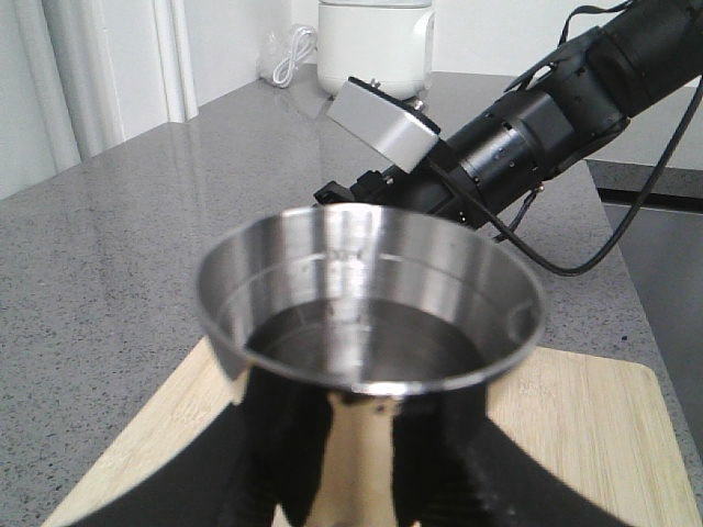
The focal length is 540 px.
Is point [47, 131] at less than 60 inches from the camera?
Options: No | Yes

Yes

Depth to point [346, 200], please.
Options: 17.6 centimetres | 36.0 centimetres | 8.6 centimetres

36.0 centimetres

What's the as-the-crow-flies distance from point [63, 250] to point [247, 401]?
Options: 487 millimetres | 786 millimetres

487 millimetres

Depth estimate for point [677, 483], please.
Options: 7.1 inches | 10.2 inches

10.2 inches

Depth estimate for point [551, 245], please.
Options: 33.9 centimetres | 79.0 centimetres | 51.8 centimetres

51.8 centimetres

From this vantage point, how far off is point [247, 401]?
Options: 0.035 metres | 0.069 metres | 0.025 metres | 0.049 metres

0.069 metres

